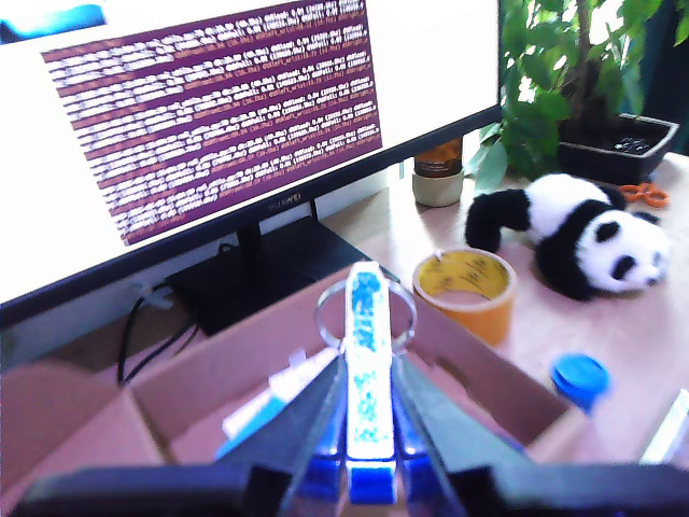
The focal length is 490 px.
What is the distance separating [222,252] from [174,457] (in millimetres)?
256

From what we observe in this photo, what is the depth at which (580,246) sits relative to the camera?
0.44m

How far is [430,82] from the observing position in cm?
47.0

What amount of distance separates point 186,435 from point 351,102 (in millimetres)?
301

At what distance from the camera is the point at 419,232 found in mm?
578

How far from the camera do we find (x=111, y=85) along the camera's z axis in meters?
0.31

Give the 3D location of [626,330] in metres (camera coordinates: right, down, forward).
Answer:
(0.229, 0.052, 0.416)

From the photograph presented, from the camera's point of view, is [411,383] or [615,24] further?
[615,24]

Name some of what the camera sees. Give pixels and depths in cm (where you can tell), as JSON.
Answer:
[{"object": "keys", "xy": [365, 378], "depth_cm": 11.7}, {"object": "ring", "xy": [411, 313]}]

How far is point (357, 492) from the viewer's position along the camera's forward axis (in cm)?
10.6

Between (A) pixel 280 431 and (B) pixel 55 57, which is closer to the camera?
(A) pixel 280 431

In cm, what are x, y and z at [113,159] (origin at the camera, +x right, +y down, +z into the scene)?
(-16.0, -7.2, 32.3)

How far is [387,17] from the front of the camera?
1.353ft

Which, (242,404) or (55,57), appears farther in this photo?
(242,404)

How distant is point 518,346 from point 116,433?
307mm

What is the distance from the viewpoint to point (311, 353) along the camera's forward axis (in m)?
0.42

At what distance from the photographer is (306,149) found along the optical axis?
0.41 meters

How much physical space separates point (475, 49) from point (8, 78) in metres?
0.40
